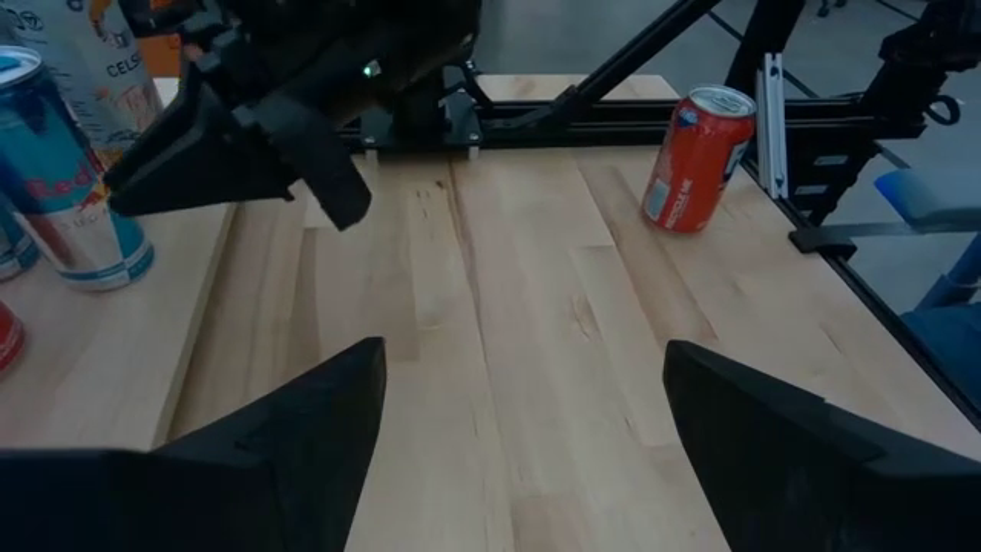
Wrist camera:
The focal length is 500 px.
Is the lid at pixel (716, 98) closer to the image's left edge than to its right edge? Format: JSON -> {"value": "no"}
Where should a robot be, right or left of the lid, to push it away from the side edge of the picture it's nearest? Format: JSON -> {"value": "right"}
